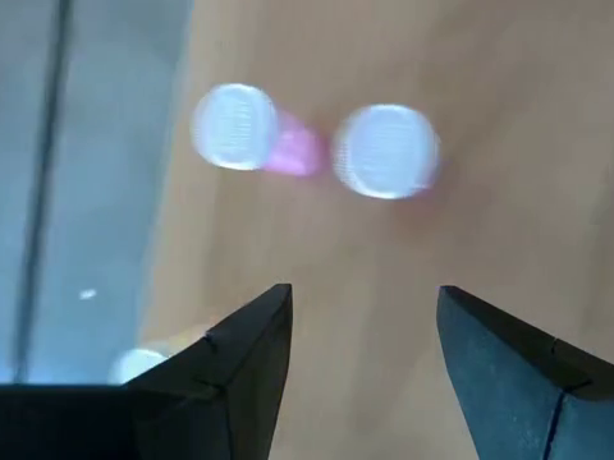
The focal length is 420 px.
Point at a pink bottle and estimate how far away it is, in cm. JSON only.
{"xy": [251, 138], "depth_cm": 12.8}
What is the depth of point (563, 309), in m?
0.295
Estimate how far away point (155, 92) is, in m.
1.346
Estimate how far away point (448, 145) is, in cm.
17.1
